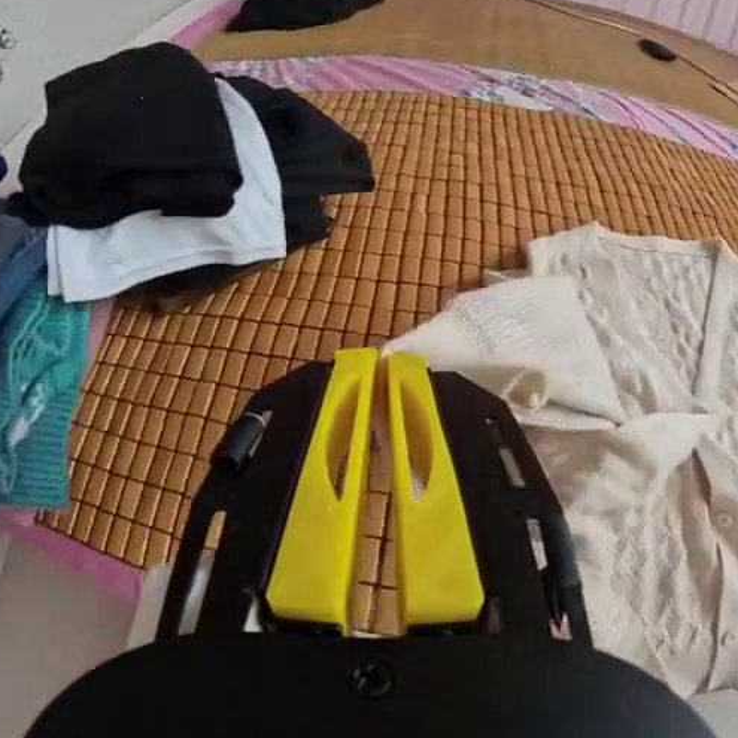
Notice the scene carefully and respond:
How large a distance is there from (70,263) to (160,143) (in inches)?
4.99

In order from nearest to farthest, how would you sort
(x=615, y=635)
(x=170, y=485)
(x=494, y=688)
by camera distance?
(x=494, y=688) < (x=615, y=635) < (x=170, y=485)

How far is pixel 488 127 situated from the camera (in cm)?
62.4

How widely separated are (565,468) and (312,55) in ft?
3.226

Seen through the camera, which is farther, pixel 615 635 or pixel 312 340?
pixel 312 340

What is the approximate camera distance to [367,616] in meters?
0.305

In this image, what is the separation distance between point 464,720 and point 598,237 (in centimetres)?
56.7

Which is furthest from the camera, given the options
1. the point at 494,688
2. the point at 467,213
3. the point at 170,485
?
the point at 467,213

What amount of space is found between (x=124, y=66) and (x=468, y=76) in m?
0.670

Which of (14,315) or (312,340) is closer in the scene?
(14,315)

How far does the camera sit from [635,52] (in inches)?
33.44

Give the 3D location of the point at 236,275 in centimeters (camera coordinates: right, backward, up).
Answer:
(-15.9, -47.8, 11.1)

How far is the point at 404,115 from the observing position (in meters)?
0.642

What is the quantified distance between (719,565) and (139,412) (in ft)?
1.970

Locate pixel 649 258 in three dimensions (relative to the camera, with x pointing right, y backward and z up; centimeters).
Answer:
(37.7, -47.5, 14.6)

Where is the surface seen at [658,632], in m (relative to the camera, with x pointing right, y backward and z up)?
(0.248, -0.270, -0.235)

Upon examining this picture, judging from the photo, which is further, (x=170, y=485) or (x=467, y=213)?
(x=467, y=213)

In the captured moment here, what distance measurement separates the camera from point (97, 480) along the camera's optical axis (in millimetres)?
376

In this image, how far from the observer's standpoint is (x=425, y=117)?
64.1 centimetres

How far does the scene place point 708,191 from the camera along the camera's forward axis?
1.797 feet

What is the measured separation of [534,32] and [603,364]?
3.576 feet

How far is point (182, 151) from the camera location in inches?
12.24

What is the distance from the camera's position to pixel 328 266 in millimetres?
484
